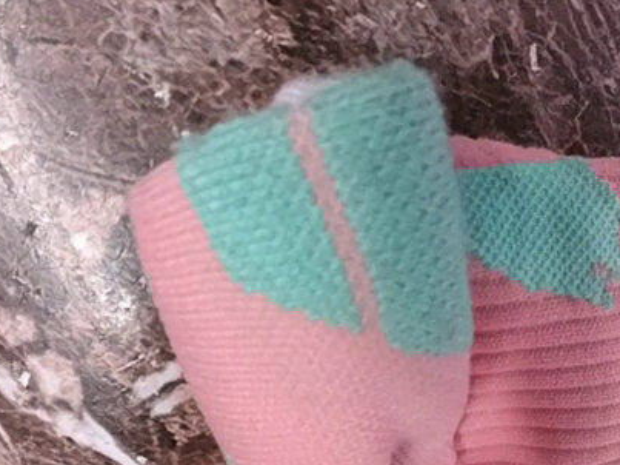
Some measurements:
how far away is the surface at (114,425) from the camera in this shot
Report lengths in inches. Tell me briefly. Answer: It's about 4.0 inches away.
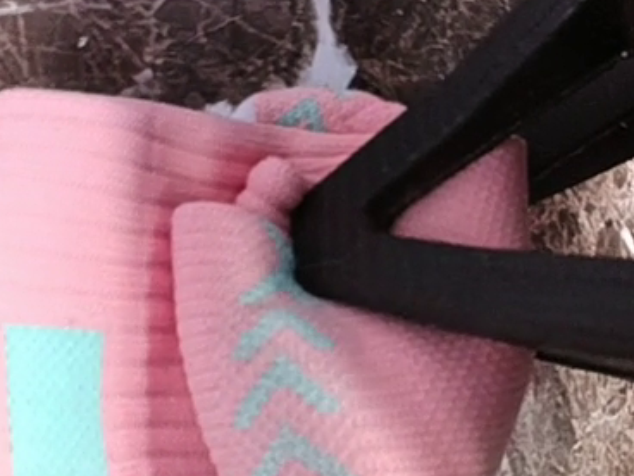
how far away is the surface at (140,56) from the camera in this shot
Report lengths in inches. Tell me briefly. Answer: It's about 4.2 inches away.
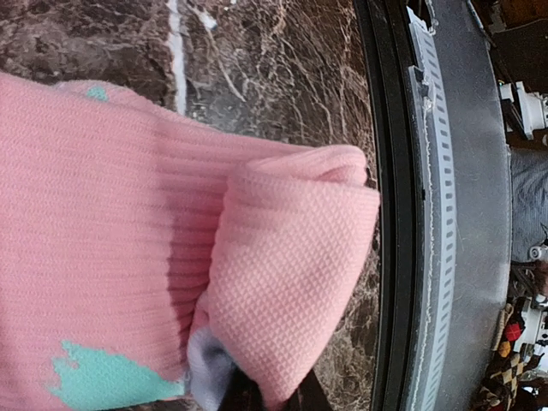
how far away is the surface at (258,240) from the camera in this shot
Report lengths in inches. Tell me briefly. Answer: It's about 2.5 inches away.
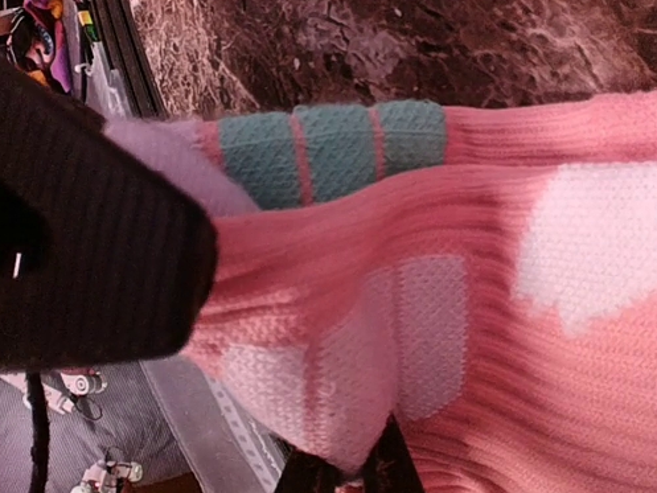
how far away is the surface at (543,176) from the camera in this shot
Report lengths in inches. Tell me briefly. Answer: It's about 2.5 inches away.
